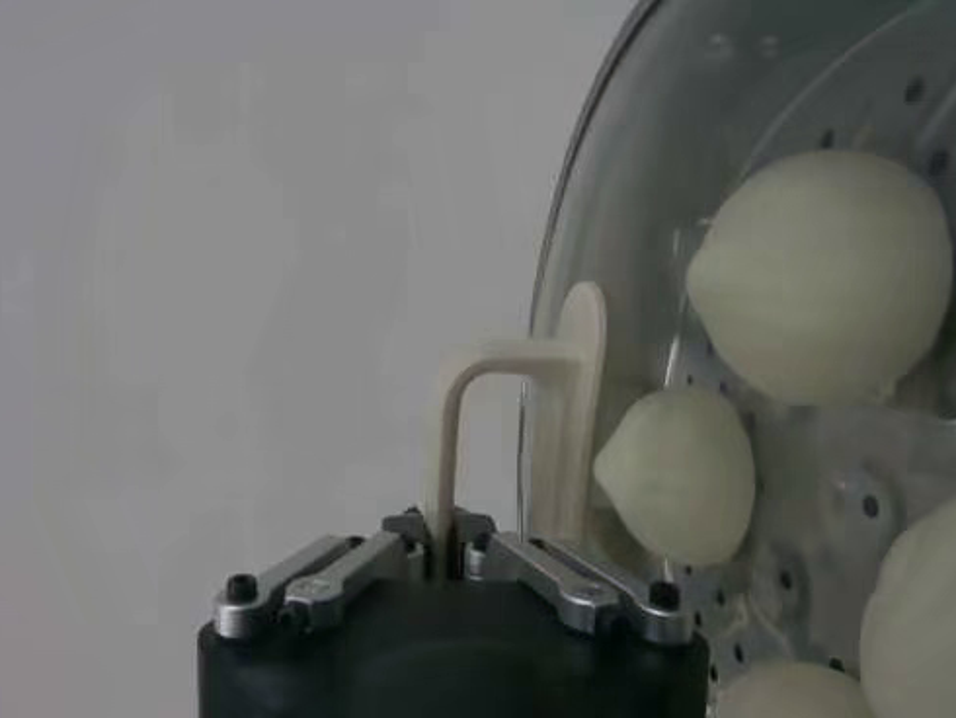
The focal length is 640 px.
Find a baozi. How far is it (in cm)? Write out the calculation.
Position in the image: (822, 276)
Endpoints: (761, 390), (890, 160)
Apparent span = √((890 - 761)² + (390 - 160)²) = 264 px
Actual span ≈ 7.0 cm
Distance from the camera = focal length × actual span / apparent span = 640 × 7.0 / 264 = 17.0 cm
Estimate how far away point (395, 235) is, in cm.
45.3
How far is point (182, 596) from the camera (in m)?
0.471
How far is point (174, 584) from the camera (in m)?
0.470
